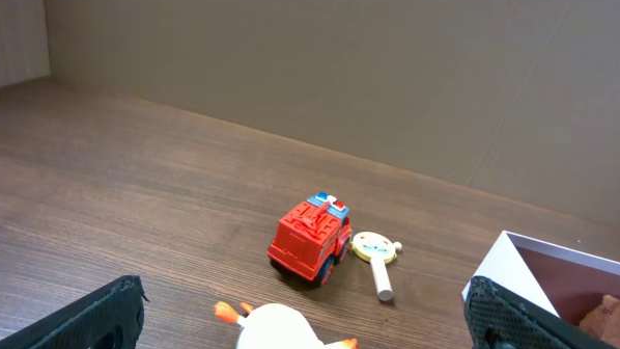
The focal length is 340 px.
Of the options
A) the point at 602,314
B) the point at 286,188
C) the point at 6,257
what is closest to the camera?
the point at 6,257

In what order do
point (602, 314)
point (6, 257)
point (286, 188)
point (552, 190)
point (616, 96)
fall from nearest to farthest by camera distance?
point (6, 257), point (602, 314), point (286, 188), point (616, 96), point (552, 190)

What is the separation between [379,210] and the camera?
48.6 cm

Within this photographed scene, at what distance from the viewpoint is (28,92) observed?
544mm

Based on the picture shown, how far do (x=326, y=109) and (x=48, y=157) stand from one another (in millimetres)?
409

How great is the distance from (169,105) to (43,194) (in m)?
0.32

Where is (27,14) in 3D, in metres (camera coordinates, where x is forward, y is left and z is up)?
(0.546, 0.466, 0.265)

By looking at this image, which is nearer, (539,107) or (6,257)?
(6,257)

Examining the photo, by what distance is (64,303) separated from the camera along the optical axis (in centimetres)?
25.5

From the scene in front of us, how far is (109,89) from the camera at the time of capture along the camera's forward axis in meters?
0.63

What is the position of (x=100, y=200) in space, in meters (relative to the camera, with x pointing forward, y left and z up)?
(0.363, 0.229, -0.029)

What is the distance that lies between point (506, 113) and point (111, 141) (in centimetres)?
61.9

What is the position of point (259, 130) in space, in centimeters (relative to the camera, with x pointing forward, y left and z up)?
(62.8, 9.4, 8.2)

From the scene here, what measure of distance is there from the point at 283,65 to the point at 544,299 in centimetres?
47.6

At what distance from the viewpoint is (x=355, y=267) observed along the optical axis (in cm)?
36.9

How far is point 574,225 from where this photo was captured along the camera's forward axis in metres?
0.59

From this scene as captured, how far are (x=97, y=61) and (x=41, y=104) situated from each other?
5.28 inches

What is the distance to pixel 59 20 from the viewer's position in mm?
580

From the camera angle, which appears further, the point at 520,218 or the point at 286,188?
the point at 520,218

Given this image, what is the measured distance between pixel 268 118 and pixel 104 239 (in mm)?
361

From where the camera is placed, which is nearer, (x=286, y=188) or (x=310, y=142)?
(x=286, y=188)

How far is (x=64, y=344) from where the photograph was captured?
6.6 centimetres

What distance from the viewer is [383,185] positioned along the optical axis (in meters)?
0.55
